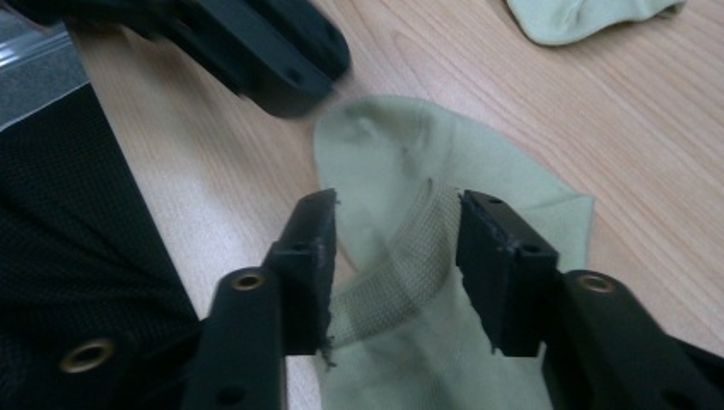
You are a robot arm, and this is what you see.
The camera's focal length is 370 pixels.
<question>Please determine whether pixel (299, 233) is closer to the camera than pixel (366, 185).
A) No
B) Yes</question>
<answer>B</answer>
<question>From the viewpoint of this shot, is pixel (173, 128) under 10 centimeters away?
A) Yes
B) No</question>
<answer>B</answer>
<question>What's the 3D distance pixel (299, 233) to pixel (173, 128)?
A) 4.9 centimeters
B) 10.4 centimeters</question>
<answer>B</answer>
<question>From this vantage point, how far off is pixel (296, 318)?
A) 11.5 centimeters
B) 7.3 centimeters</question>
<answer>B</answer>
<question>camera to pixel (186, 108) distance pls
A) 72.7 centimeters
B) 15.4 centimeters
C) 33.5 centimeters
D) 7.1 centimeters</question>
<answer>B</answer>
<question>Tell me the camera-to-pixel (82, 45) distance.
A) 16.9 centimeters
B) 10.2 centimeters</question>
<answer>A</answer>
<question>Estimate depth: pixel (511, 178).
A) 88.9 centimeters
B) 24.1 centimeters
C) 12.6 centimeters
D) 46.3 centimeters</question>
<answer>C</answer>
